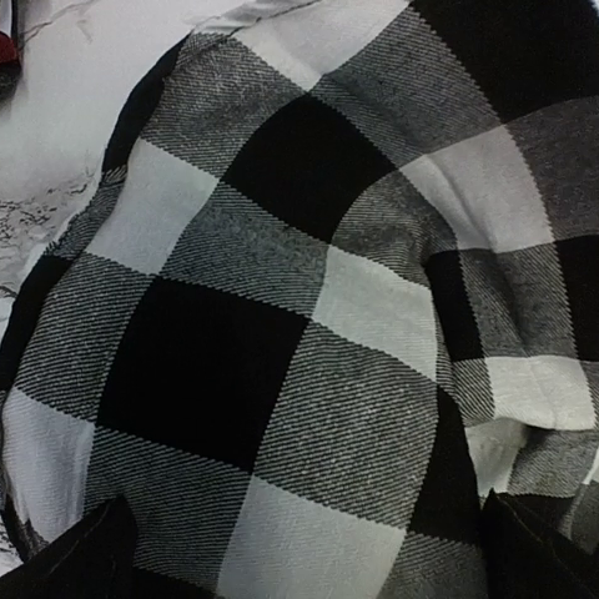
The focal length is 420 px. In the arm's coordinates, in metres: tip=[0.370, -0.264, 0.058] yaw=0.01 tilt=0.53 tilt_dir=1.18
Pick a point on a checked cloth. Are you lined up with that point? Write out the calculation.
Checked cloth: at (368, 283)
Where the gripper would land: (307, 526)
Gap right in the image ≈ 0.023 m
Gap up in the image ≈ 0.061 m
Image right, in the arm's axes = (cos(yaw), sin(yaw)) = (cos(0.01), sin(0.01)) = (1.000, 0.010)
Image up, in the arm's axes = (-sin(yaw), cos(yaw)) = (-0.010, 1.000)
Move = gap right × image right + gap up × image up = 0.023 × (1.000, 0.010) + 0.061 × (-0.010, 1.000) = (0.022, 0.061) m
New position = tip + move = (0.370, -0.264) + (0.022, 0.061) = (0.392, -0.203) m
Distance to move = √(0.022² + 0.061²) = 0.065 m
Lined up (within 0.02 m)? 0.065 ≥ 0.02, so no
